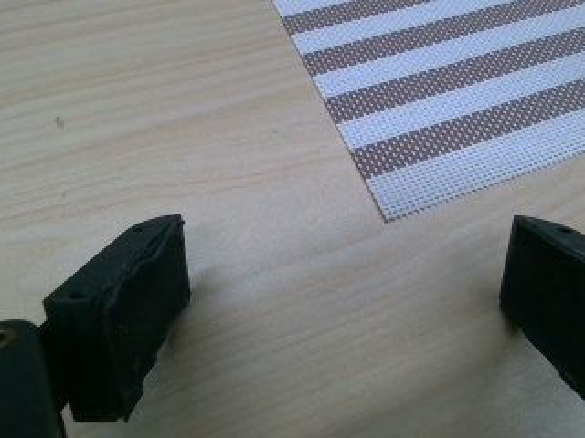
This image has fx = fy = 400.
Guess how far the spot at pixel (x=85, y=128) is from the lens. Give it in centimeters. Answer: 13.0
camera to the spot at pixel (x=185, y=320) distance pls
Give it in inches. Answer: 3.9
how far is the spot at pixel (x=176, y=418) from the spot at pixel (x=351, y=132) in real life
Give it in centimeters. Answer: 9.2
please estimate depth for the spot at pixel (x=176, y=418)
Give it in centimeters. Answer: 9.0
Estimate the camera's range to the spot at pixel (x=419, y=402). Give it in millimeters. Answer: 89
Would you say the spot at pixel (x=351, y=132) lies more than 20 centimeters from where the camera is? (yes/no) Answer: No.
